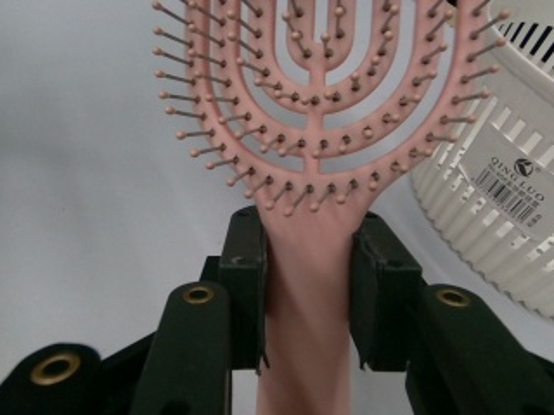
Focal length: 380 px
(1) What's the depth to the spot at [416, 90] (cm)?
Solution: 7.9
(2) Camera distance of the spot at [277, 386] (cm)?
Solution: 9.0
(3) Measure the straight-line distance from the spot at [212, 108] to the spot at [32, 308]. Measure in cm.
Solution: 14.1
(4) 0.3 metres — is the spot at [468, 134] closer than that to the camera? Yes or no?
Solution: Yes.
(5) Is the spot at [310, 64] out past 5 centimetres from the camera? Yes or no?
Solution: Yes.
